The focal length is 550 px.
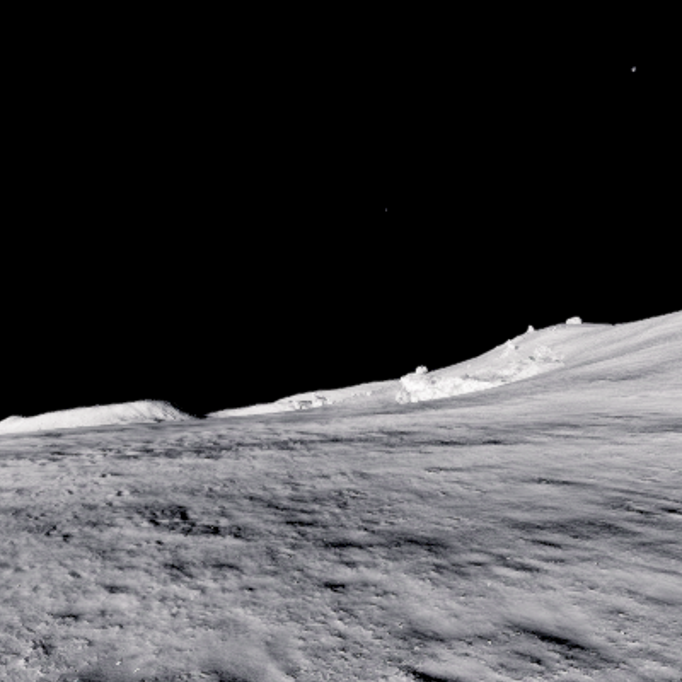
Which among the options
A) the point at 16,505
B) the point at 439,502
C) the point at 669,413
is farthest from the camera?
the point at 669,413

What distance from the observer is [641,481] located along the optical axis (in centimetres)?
1694

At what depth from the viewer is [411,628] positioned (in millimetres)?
8150

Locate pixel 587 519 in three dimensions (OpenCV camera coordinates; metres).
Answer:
(5.64, 4.01, 13.37)

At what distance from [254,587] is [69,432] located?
5567 cm

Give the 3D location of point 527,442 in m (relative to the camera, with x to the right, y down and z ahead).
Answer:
(8.10, 4.29, 24.82)

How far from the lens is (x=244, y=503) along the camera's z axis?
1584 centimetres

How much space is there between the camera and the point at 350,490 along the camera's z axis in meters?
17.2

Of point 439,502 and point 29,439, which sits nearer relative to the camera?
point 439,502

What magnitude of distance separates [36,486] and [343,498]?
39.4 ft

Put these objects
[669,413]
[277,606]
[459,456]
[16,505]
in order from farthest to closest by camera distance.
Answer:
1. [669,413]
2. [459,456]
3. [16,505]
4. [277,606]

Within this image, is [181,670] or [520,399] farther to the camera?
[520,399]

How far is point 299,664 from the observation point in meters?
7.21

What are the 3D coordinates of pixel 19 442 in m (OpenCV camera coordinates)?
(-26.79, 8.25, 45.88)

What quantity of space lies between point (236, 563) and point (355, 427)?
25.5 metres

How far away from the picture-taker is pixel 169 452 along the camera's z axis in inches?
1130

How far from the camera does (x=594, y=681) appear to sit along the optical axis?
6810 mm

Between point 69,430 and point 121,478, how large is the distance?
46.5 metres

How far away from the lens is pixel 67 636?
8042 millimetres

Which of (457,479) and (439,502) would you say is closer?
(439,502)

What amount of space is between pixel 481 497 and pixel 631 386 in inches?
1231

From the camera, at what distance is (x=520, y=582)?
9.74m

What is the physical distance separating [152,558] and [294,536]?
299cm
